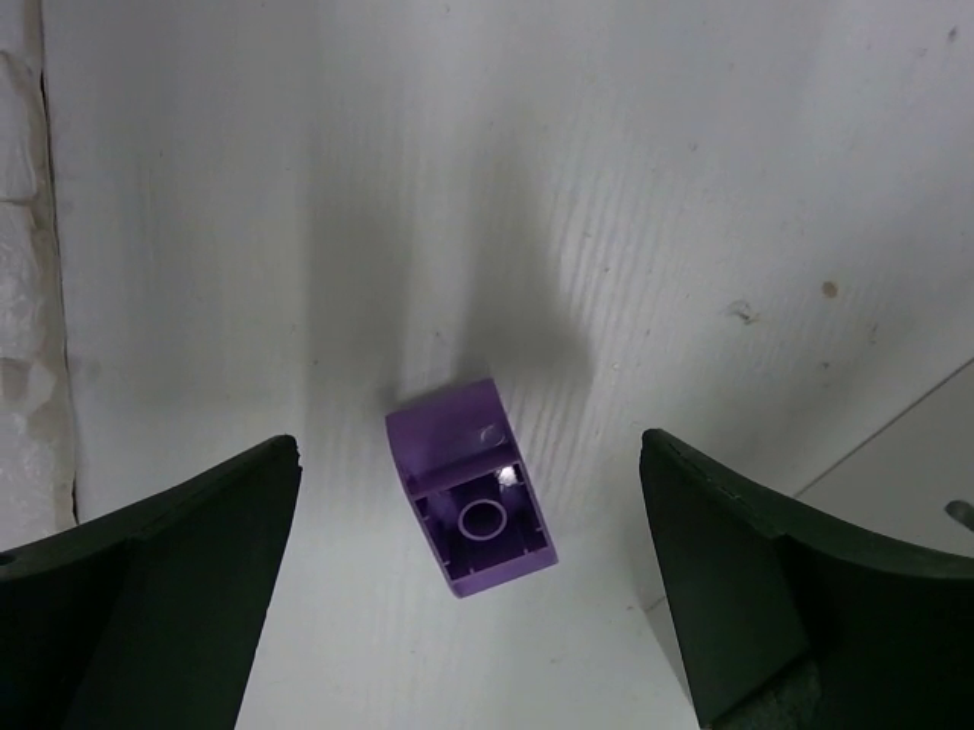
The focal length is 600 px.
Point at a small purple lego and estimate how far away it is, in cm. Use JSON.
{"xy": [454, 447], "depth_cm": 15.6}
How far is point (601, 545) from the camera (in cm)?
19.9
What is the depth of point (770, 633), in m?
0.081
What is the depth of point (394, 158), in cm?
14.6
